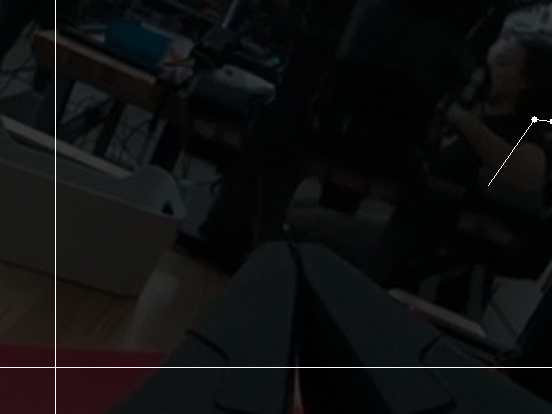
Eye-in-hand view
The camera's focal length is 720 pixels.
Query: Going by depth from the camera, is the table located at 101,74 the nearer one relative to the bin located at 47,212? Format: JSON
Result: {"value": false}
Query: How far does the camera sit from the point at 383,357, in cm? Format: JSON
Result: {"value_cm": 7.2}
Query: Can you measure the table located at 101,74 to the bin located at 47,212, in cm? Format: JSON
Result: {"value_cm": 127.0}
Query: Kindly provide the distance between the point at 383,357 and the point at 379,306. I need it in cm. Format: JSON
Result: {"value_cm": 1.2}
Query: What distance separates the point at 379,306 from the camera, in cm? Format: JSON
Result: {"value_cm": 8.4}
